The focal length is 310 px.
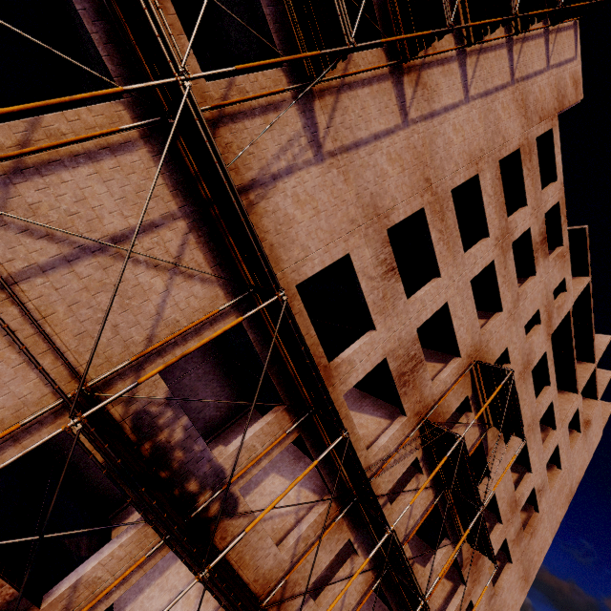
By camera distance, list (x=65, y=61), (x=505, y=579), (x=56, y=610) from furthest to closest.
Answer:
(x=505, y=579), (x=65, y=61), (x=56, y=610)

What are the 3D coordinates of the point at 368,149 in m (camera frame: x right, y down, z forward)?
(1.94, -4.85, 9.50)

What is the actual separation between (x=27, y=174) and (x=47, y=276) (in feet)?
5.83

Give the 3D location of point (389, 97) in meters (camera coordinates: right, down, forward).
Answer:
(2.68, -6.65, 9.79)

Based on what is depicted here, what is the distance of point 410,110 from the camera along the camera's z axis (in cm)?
1039

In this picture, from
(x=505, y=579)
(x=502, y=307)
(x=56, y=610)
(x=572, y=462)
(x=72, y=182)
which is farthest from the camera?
(x=572, y=462)

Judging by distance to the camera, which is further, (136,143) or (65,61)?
(65,61)

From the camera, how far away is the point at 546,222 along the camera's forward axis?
19.3 meters

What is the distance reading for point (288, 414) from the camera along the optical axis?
8.78m

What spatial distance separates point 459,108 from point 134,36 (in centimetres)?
1137

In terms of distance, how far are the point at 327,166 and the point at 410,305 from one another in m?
5.74

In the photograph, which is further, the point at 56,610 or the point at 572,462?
the point at 572,462

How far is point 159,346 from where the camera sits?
650 cm

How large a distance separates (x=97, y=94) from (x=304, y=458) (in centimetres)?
1267

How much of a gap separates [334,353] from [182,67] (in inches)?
484

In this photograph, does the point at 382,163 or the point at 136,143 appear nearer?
the point at 136,143

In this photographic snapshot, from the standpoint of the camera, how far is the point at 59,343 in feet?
18.9

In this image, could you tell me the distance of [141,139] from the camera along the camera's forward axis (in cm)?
620

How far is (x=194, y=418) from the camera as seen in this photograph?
50.3ft

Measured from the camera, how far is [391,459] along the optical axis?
11.5m

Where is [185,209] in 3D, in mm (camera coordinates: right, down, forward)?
(-2656, -2127, 6773)

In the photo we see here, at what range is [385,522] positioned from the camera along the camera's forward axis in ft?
30.0

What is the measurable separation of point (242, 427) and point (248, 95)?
14366 mm
